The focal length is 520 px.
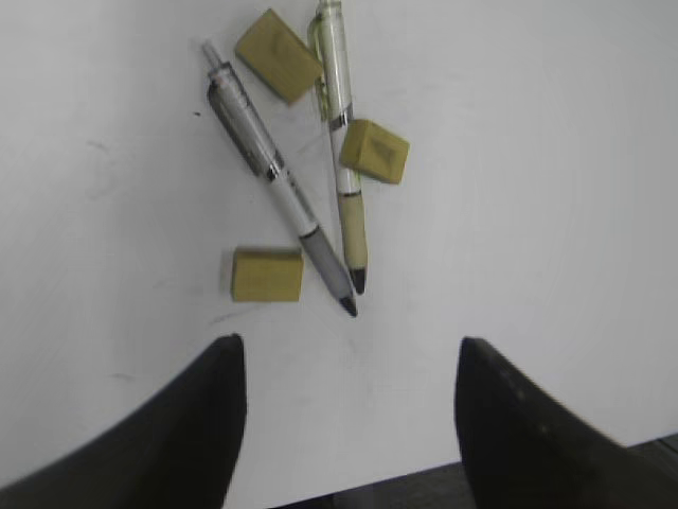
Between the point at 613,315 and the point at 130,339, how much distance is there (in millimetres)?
295

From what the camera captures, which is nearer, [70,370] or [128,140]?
[128,140]

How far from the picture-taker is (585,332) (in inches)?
13.44

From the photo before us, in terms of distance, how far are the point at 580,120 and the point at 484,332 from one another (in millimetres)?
132

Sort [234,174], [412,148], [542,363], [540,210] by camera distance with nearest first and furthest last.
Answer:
1. [234,174]
2. [412,148]
3. [540,210]
4. [542,363]

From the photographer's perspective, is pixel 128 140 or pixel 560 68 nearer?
pixel 128 140

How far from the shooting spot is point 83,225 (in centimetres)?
22.1

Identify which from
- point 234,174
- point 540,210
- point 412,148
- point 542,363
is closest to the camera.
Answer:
point 234,174

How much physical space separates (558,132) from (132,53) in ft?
0.713

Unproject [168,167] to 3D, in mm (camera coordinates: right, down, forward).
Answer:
(-74, -29, 226)

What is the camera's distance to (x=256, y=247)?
9.83 inches

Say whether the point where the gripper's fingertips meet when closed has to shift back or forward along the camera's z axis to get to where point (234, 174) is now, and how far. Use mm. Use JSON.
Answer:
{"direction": "forward", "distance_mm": 116}

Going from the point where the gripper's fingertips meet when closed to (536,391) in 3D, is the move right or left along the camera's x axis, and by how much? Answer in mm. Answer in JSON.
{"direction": "right", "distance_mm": 32}

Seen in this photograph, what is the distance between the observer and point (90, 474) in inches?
2.67

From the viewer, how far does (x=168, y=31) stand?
0.690 feet

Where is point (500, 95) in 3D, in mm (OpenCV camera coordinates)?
(83, -71, 269)

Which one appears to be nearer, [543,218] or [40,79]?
[40,79]

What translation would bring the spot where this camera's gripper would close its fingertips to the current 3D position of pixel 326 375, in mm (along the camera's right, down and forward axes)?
(-10, 42, 165)

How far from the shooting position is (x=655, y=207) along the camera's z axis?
1.076ft

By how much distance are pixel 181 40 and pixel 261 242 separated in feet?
0.308

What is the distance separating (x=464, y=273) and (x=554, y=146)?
0.085m

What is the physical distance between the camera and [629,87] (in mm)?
294

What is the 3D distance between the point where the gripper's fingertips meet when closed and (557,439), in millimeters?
52

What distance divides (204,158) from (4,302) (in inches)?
4.04

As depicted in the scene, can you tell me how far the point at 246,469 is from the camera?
28.6 cm

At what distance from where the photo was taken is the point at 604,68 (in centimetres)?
28.5

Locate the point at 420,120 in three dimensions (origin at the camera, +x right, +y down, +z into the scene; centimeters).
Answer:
(4.0, -5.6, 25.8)
